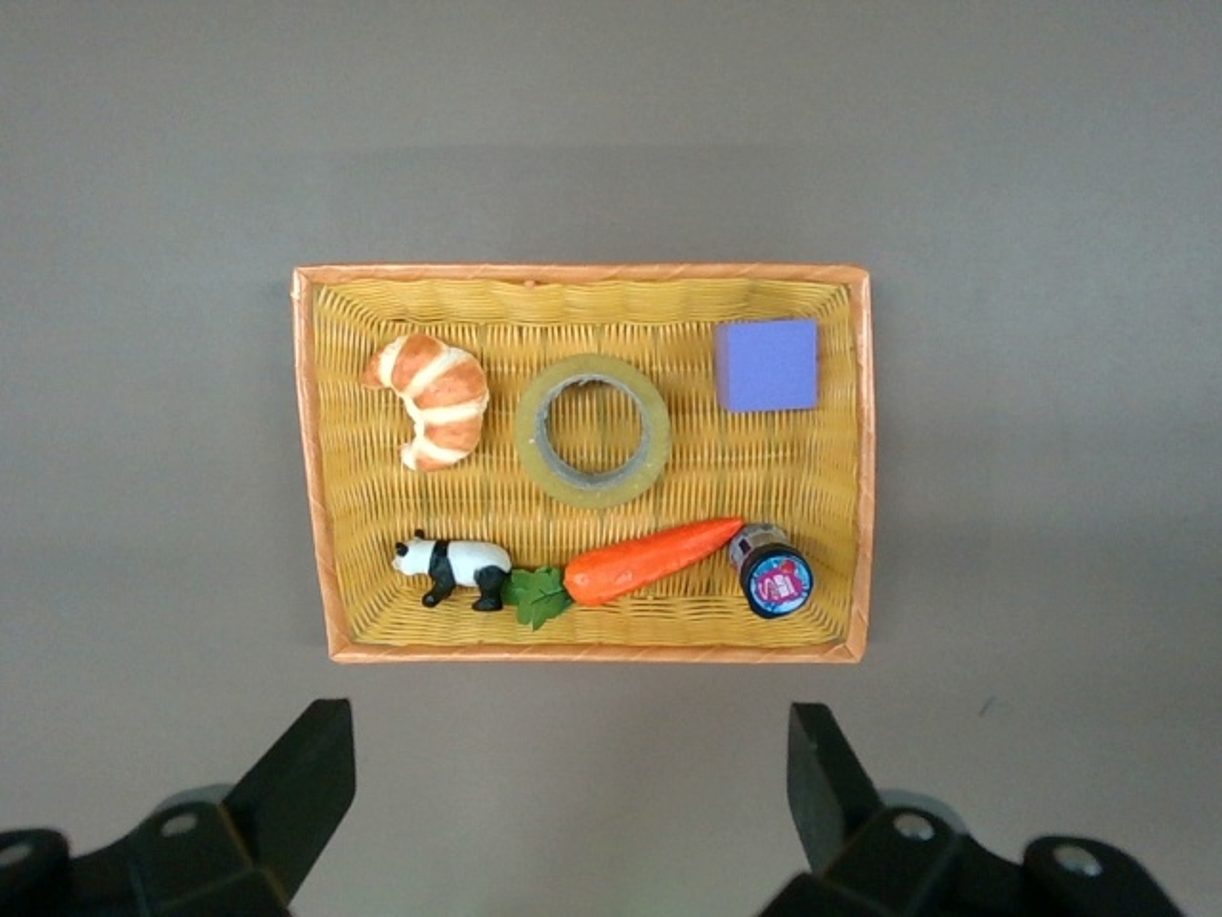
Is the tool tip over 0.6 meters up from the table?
no
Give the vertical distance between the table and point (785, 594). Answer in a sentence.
Point (785, 594) is 0.09 meters above the table.
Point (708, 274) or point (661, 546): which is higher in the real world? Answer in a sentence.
Of point (708, 274) and point (661, 546), point (708, 274) is higher.
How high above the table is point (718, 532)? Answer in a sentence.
Measured up from the table, point (718, 532) is at 0.02 meters.
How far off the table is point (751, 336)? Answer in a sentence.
Measured up from the table, point (751, 336) is at 0.07 meters.
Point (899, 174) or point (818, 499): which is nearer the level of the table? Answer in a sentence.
The one that's lower is point (899, 174).
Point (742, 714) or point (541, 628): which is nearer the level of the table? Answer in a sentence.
Of point (742, 714) and point (541, 628), point (742, 714) is lower.
